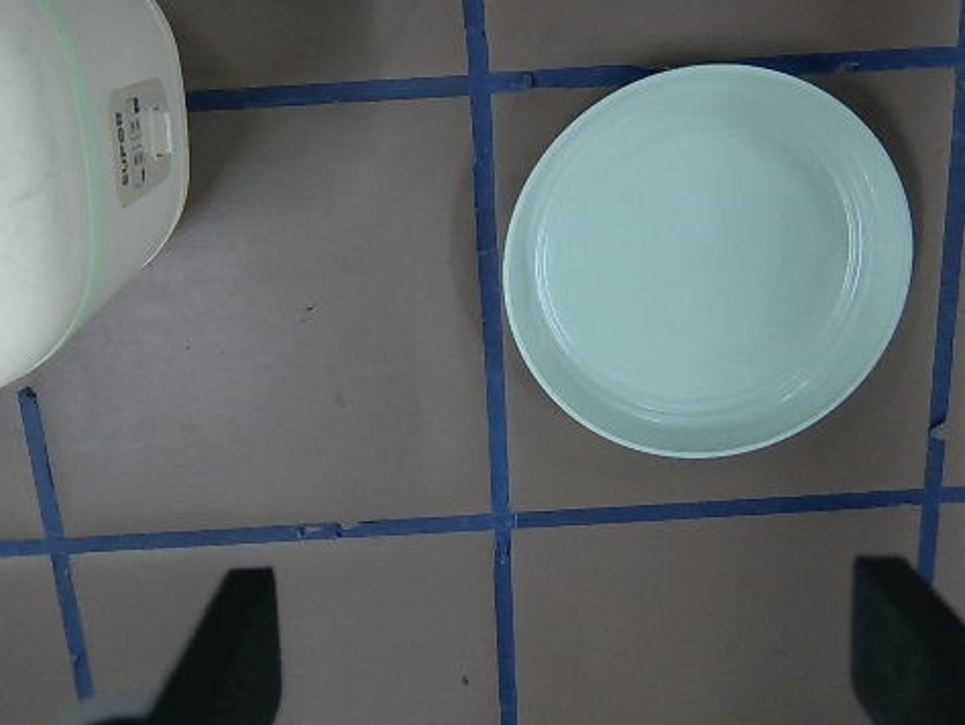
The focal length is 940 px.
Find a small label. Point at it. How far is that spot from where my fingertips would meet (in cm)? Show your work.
Where the fingertips would meet: at (560, 588), depth ≈ 16.0 cm
Small label: at (139, 108), depth ≈ 36.1 cm
Ahead = object depth − fingertip depth = 36.1 − 16.0 = 20.1 cm
Right of the fingertips ≈ -14.8 cm
Down from the fingertips ≈ -10.8 cm
Straight-line distance = √(ahead² + right² + down²) = √(20.1² + (-14.8)² + (-10.8)²) = 27.2 cm
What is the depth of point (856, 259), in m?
0.47
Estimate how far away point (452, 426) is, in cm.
50.4
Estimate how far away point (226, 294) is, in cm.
48.3
